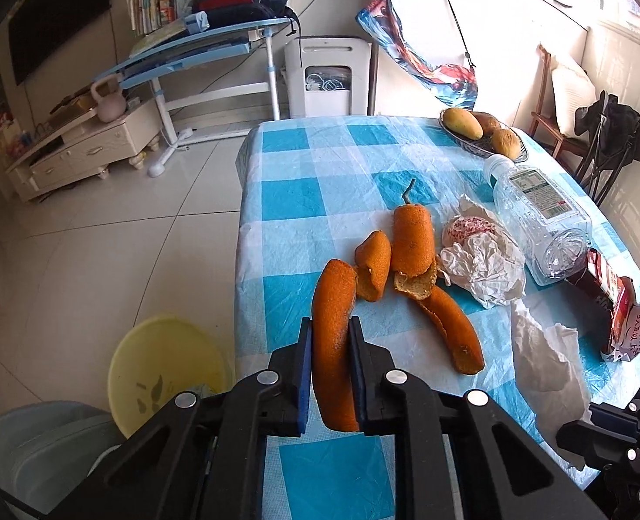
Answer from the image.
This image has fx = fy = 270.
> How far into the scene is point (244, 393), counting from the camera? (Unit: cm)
6.9 cm.
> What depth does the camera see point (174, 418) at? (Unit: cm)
5.7 cm.
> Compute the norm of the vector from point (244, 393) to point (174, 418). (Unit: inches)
0.9 in.
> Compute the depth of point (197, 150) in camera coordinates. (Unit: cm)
116.3 cm.
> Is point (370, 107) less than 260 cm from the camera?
Yes.
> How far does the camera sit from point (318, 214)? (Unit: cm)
22.6 cm.
